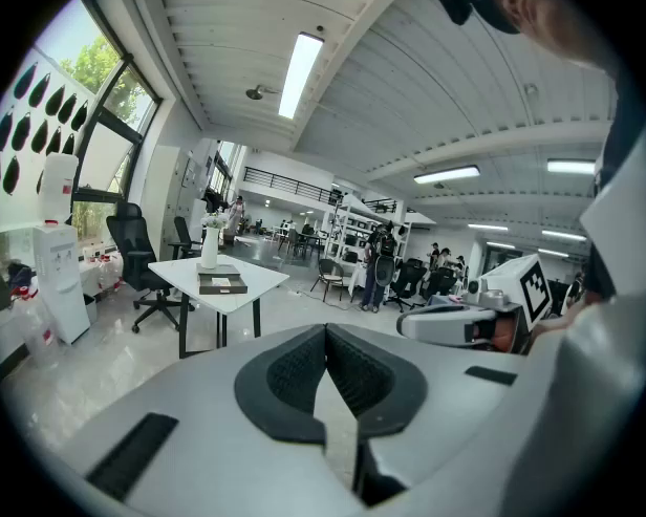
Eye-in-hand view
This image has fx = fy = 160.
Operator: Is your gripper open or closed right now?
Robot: My gripper looks slightly open, with a narrow gap between the dark pads.
Operator: Give me the range from the camera to the container @ x=222, y=285.
Robot: 2.4 feet
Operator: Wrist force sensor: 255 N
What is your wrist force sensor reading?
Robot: My wrist force sensor reads 255 N.
Operator: Which is farther out, pixel x=286, y=167 or pixel x=316, y=110?
Robot: Pixel x=286, y=167
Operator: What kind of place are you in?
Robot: I'm in a bright, open office or workshop with a shiny, pale floor.
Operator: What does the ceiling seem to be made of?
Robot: White corrugated metal panels
